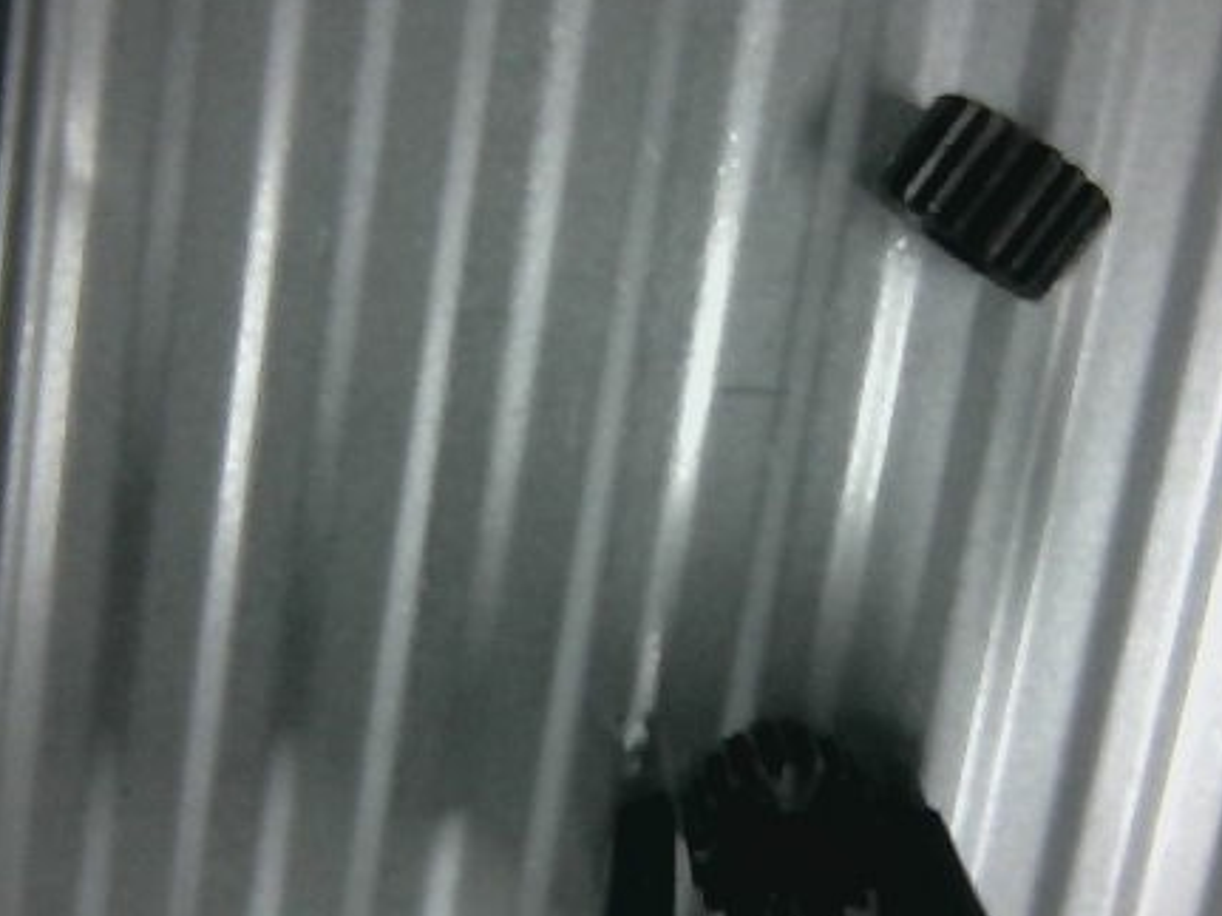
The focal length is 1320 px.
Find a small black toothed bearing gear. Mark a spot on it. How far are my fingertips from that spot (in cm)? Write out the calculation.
Where the fingertips would meet: at (774, 891), depth: about 16.0 cm
Small black toothed bearing gear: at (775, 801), depth: about 14.6 cm
Forward = object depth - fingertip depth = 14.6 - 16.0 = -1.4 cm
Right of the fingertips: about -0.1 cm
Down from the fingertips: about -1.5 cm
Total distance = sqrt(forward^2 + right^2 + down^2) = sqrt((-1.4)^2 + (-0.1)^2 + (-1.5)^2) = 2.1 cm
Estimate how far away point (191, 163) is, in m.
0.14
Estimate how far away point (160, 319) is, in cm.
14.5
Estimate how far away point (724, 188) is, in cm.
14.4
